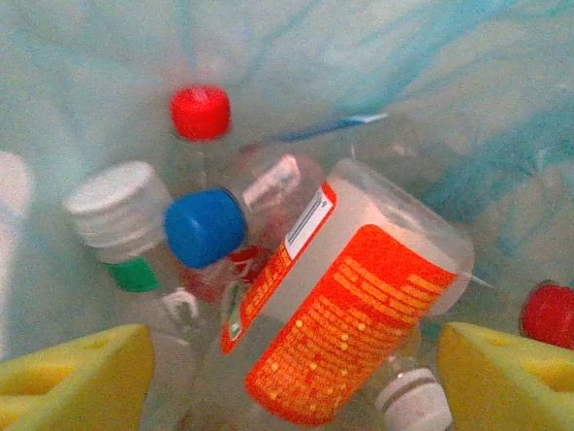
Query: Checking alignment with the blue liner at pixel 443,52: does the arm go left or right? Return JSON.
Result: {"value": "right"}
Query: how far sideways is the white cap at pixel 118,203 from the tool tip
Use centimetres. Return JSON. Use signs: + is right.
Result: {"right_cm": -6.9}
Query: what's the side-to-side gap from the fingers to the orange-labelled bottle at pixel 356,324
Use centimetres. Return JSON. Positive means right.
Result: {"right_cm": 2.0}
Query: In order to align with the blue cap at pixel 204,227, should the arm translate left or right? Return JSON.
Result: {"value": "left"}
Query: What's the range from the camera to the orange-labelled bottle at pixel 356,324? Use centimetres. Return JSON.
Result: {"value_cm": 12.0}
Query: Give the vertical distance between the gripper's pointing direction and the white cap at pixel 118,203 in the hand-mounted camera view. Use centimetres. Return JSON. Use signs: + is down.
Result: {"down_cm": -0.6}
Query: Would the hand remain short of the blue cap at pixel 204,227 following a 3 cm forward move along its axis? Return JSON.
Result: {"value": true}
